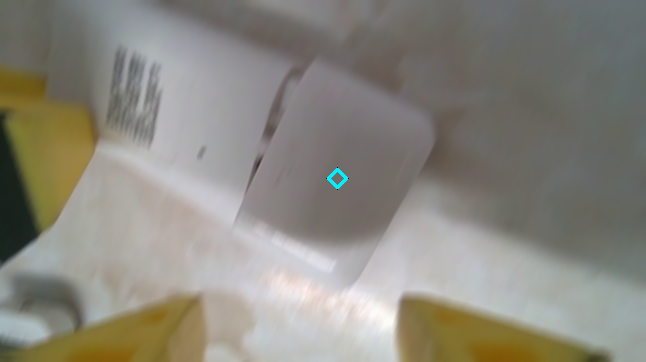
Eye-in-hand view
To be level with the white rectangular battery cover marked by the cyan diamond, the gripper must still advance 1 inch.
